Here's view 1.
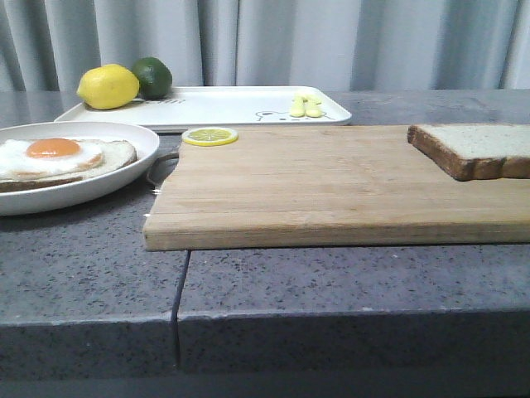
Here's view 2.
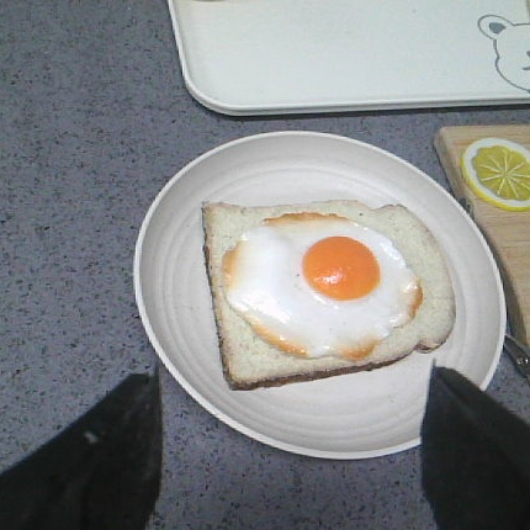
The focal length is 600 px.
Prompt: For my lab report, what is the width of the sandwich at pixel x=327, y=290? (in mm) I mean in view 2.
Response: 135mm

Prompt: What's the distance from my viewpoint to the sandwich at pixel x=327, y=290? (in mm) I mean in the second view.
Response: 313mm

